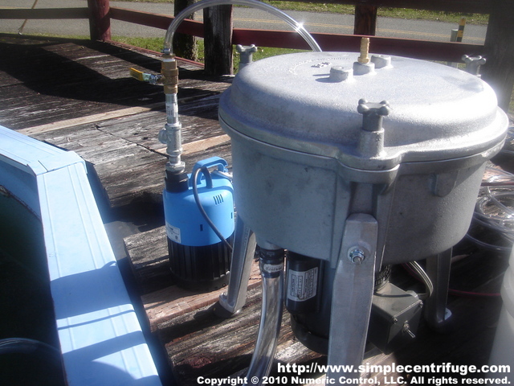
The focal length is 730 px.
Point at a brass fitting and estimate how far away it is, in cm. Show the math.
Location: (169, 74)
Edge pixels: (168, 54), (171, 93)
Span in the image = sqrt((171 - 168)^2 + (93 - 54)^2) = 39 px
True span: about 7.8 cm
Distance = focal length * true span / span in the image = 730 * 7.8 / 39 = 146.0 cm
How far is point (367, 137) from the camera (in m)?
1.041
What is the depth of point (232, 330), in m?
1.514
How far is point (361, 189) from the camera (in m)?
1.085
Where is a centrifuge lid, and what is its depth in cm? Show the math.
Location: (337, 120)
Edge pixels: (222, 98), (506, 117)
Span in the image = sqrt((506 - 222)^2 + (117 - 98)^2) = 285 px
True span: about 43.5 cm
Distance = focal length * true span / span in the image = 730 * 43.5 / 285 = 111.4 cm
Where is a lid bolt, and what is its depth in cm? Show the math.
Location: (372, 127)
Edge pixels: (369, 157), (373, 103)
Span in the image = sqrt((373 - 369)^2 + (157 - 103)^2) = 54 px
True span: about 7.7 cm
Distance = focal length * true span / span in the image = 730 * 7.7 / 54 = 104.1 cm
